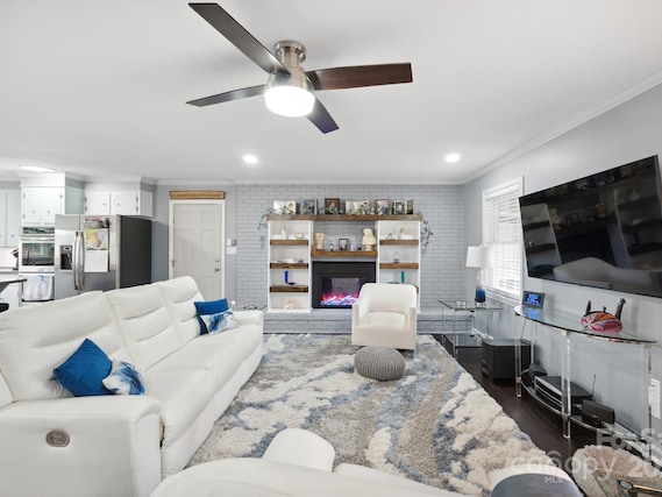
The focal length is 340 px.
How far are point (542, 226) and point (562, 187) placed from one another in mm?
425

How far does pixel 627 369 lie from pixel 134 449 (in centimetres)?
311

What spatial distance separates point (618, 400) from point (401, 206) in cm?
389

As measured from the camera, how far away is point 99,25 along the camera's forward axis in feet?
5.95

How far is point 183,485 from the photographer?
1.64ft

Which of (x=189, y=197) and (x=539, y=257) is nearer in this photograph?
(x=539, y=257)

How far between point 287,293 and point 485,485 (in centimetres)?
432

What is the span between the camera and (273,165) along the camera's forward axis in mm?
4869

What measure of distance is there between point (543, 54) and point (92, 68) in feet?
9.24

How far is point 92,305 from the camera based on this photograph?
7.40 ft

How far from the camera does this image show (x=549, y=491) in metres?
1.09

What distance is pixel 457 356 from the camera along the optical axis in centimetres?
418

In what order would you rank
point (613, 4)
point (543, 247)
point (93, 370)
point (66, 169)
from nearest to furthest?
point (613, 4) → point (93, 370) → point (543, 247) → point (66, 169)

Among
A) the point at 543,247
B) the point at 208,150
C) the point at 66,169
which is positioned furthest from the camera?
the point at 66,169

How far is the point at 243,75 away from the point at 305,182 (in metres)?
3.55

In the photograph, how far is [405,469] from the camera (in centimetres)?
201

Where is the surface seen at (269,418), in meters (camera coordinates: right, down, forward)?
(-0.47, 1.30, 2.61)

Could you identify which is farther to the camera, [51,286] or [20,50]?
[51,286]

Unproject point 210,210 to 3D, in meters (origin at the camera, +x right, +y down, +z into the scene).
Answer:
(-2.14, -0.68, 6.11)

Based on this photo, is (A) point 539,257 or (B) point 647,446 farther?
(A) point 539,257

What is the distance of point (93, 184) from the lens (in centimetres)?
595

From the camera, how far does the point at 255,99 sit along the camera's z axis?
106 inches

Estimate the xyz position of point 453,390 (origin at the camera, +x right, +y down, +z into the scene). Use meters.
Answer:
(1.12, 1.30, 3.07)
